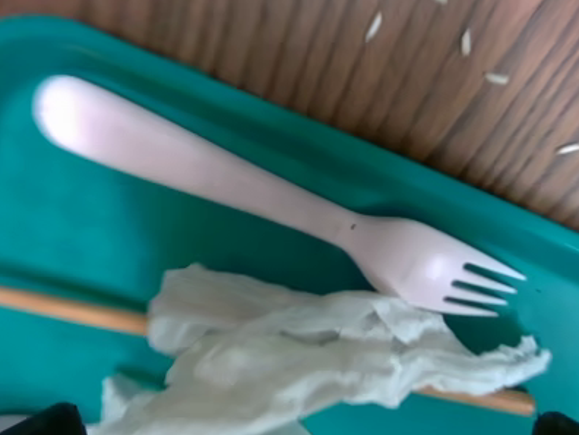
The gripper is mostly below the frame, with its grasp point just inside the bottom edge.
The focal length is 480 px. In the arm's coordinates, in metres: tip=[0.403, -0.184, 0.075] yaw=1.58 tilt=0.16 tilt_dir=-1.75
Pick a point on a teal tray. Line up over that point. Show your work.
Teal tray: at (38, 221)
Spot straight below the gripper: (333, 298)
Error right in the image ≈ -0.106 m
Error up in the image ≈ 0.013 m
Image right, in the arm's axes = (cos(yaw), sin(yaw)) = (cos(1.58), sin(1.58)) = (-0.009, 1.000)
Image up, in the arm's axes = (-sin(yaw), cos(yaw)) = (-1.000, -0.009)
Move = error right × image right + error up × image up = -0.106 × (-0.009, 1.000) + 0.013 × (-1.000, -0.009) = (-0.012, -0.106) m
Goal = tip + move = (0.403, -0.184) + (-0.012, -0.106) = (0.391, -0.290) m
Distance to move = √((-0.012)² + (-0.106)²) = 0.107 m
Lined up already (within 0.02 m)? 0.107 ≥ 0.02, so no
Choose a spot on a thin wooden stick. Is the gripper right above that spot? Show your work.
Thin wooden stick: at (509, 400)
Spot straight below the gripper: (333, 298)
Error right in the image ≈ 0.063 m
Error up in the image ≈ -0.045 m
Image right, in the arm's axes = (cos(yaw), sin(yaw)) = (cos(1.58), sin(1.58)) = (-0.009, 1.000)
Image up, in the arm's axes = (-sin(yaw), cos(yaw)) = (-1.000, -0.009)
Move = error right × image right + error up × image up = 0.063 × (-0.009, 1.000) + (-0.045) × (-1.000, -0.009) = (0.044, 0.063) m
Goal = tip + move = (0.403, -0.184) + (0.044, 0.063) = (0.447, -0.121) m
Distance to move = √(0.044² + 0.063²) = 0.077 m
Lined up (within 0.02 m)? 0.077 ≥ 0.02, so no
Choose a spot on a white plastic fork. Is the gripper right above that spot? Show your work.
White plastic fork: at (410, 258)
Spot straight below the gripper: (333, 298)
Error right in the image ≈ 0.021 m
Error up in the image ≈ 0.012 m
Image right, in the arm's axes = (cos(yaw), sin(yaw)) = (cos(1.58), sin(1.58)) = (-0.009, 1.000)
Image up, in the arm's axes = (-sin(yaw), cos(yaw)) = (-1.000, -0.009)
Move = error right × image right + error up × image up = 0.021 × (-0.009, 1.000) + 0.012 × (-1.000, -0.009) = (-0.012, 0.021) m
Goal = tip + move = (0.403, -0.184) + (-0.012, 0.021) = (0.391, -0.163) m
Distance to move = √((-0.012)² + 0.021²) = 0.024 m
Lined up (within 0.02 m)? 0.024 ≥ 0.02, so no
